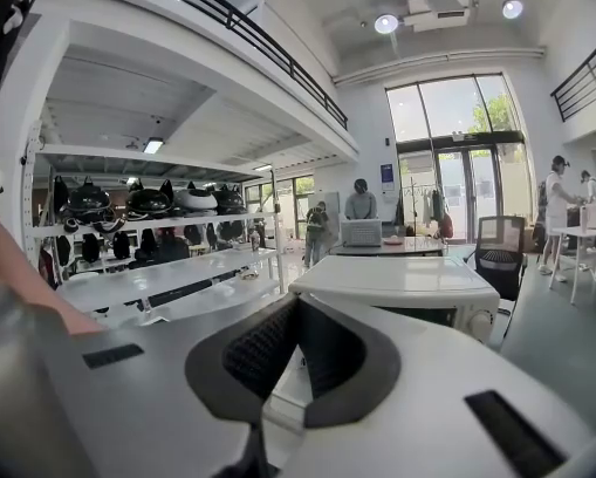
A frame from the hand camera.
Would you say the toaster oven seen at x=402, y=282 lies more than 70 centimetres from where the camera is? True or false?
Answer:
False
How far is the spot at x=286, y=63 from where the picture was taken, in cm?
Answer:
It's 204.7 centimetres away.
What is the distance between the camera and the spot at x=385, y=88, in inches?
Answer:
Approximately 145.2 inches.
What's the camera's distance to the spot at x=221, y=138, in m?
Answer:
It's 3.030 metres away.
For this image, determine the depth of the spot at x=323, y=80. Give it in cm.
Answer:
Roughly 354.7 centimetres.
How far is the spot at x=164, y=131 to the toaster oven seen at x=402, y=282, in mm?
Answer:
Best guess: 3657 millimetres.
